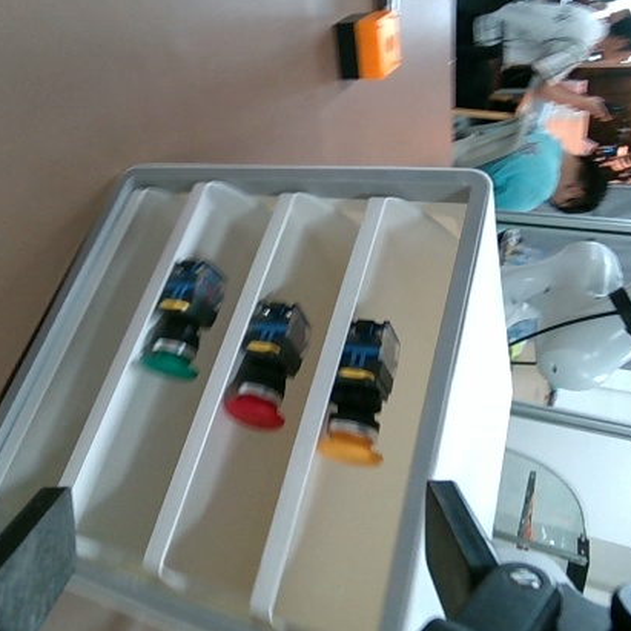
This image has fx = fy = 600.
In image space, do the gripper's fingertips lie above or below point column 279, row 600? above
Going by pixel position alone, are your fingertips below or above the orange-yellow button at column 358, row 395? below
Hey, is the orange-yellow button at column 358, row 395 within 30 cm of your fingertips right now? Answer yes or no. yes
